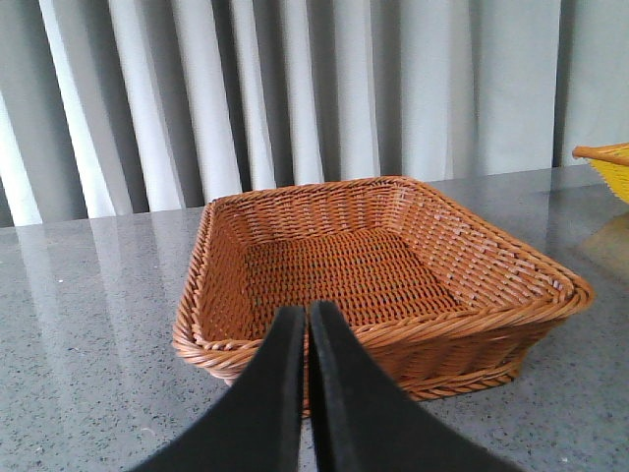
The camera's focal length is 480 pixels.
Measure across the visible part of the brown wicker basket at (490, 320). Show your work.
Physical span ~ 25.6 cm
Edges: (190, 268), (589, 303)
Apparent span = sqrt((589 - 190)**2 + (303 - 268)**2) = 401 px
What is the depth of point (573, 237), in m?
0.53
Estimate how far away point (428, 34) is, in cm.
72.7
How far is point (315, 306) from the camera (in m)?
0.11
